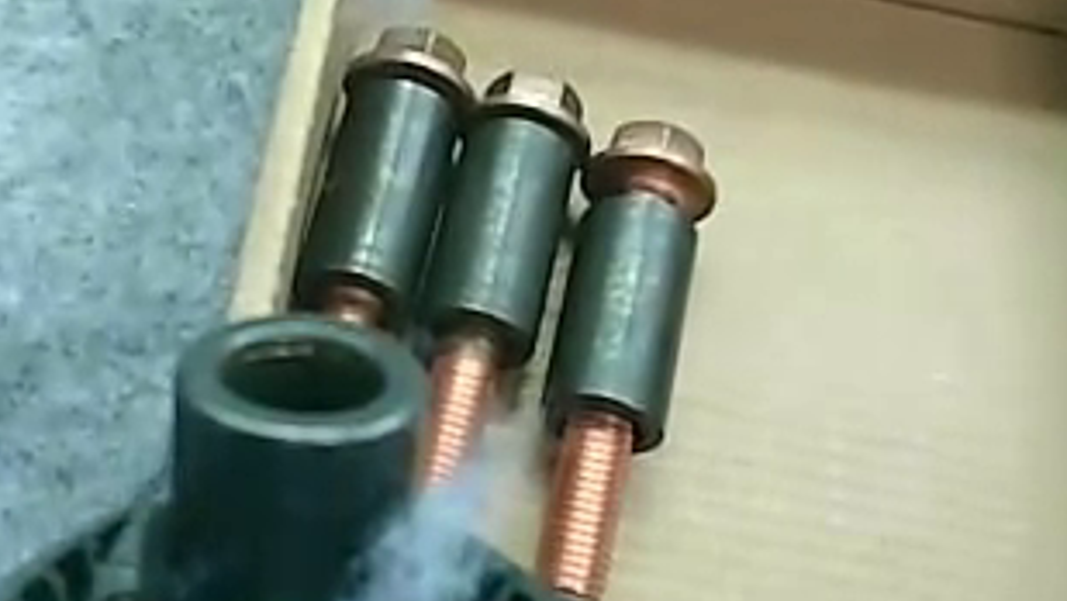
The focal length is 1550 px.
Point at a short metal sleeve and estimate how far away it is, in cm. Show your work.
Location: (616, 354)
Edge pixels: (565, 307), (683, 330)
Span in the image = √((683 − 565)² + (330 − 307)²) = 120 px
Actual span ≈ 1.7 cm
Distance = focal length × actual span ÷ span in the image = 1550 × 1.7 ÷ 120 = 22.0 cm
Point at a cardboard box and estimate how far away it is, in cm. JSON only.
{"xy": [1030, 537], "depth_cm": 23.0}
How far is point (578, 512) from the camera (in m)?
0.212
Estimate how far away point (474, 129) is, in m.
0.236
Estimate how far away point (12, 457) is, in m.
0.218
